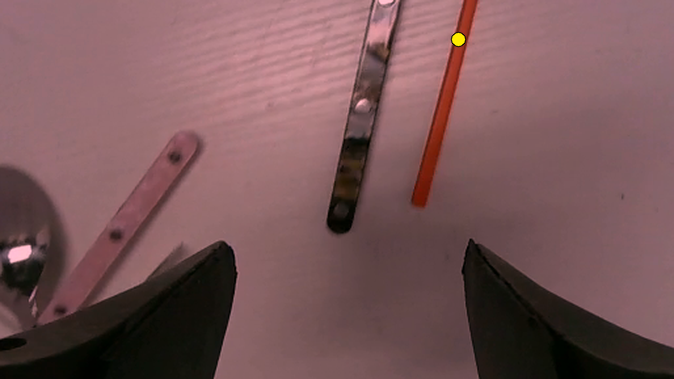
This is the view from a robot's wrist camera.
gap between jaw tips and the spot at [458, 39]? Approximately 11.8cm.
